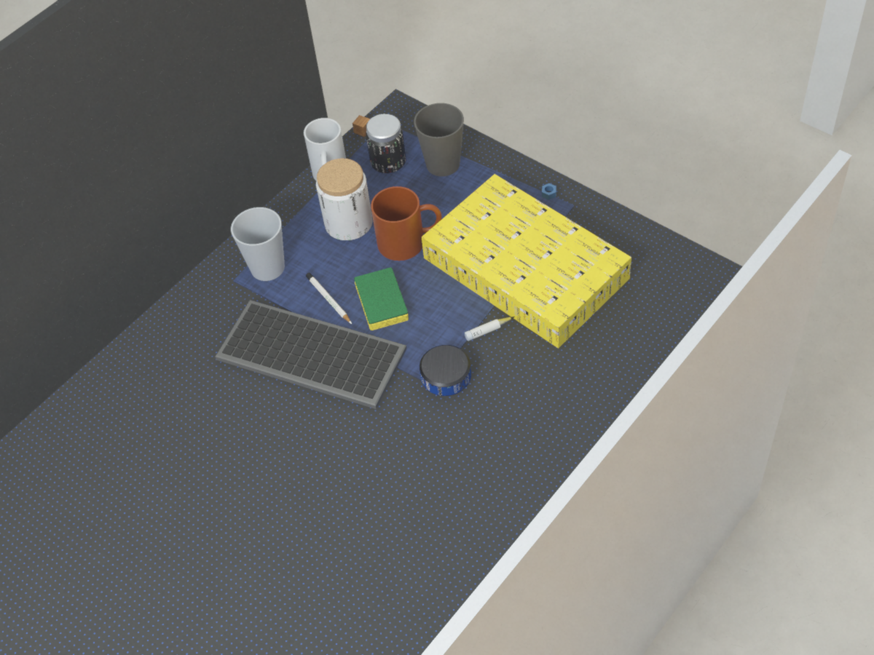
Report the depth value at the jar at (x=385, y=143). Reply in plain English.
About 2.32m from the camera.
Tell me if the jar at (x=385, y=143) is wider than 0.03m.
yes
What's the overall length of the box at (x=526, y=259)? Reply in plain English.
Looks like 0.32m.
